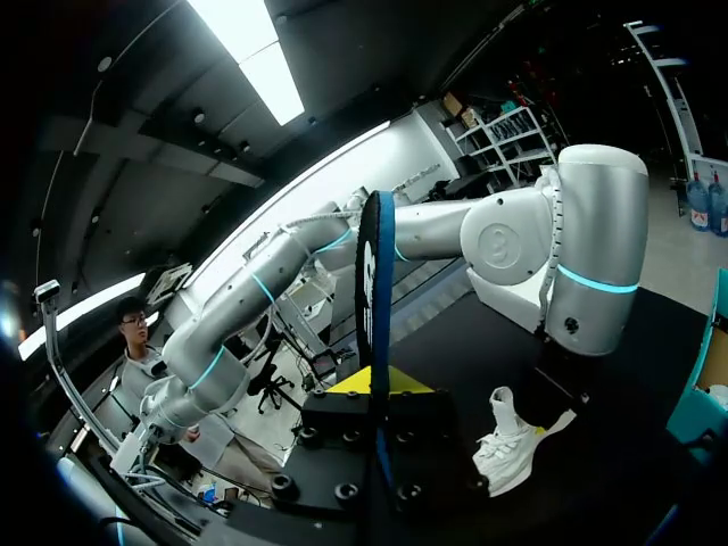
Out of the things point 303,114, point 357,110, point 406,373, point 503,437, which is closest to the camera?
point 503,437

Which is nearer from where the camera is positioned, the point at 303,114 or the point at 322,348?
the point at 322,348

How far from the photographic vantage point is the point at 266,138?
10.870 ft

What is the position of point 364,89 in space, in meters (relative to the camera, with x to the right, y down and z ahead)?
(-0.330, -3.771, 3.614)

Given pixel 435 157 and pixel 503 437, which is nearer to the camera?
pixel 503 437

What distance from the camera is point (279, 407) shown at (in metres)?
2.49

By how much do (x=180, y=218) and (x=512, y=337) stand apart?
5.16 metres

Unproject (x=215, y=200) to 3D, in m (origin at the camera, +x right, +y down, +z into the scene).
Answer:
(-3.487, -1.669, 3.951)

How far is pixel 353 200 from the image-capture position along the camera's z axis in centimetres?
156.3

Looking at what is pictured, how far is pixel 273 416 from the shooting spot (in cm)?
236.2

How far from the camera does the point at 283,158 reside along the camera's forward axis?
4.13m

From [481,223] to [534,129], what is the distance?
3438 millimetres

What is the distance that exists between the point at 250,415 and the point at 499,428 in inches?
141.81

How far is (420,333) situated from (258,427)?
2.77 meters

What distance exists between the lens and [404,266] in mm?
1698

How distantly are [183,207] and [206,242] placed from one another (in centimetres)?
134.6

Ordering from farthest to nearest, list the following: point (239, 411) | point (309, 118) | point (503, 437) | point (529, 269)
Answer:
point (309, 118) → point (239, 411) → point (503, 437) → point (529, 269)

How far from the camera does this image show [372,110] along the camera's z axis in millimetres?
4071

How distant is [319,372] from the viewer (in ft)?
6.42

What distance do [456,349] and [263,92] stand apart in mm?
2015

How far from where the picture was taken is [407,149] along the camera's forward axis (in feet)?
14.60

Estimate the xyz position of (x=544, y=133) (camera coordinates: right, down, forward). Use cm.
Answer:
(216.1, -194.2, 217.0)
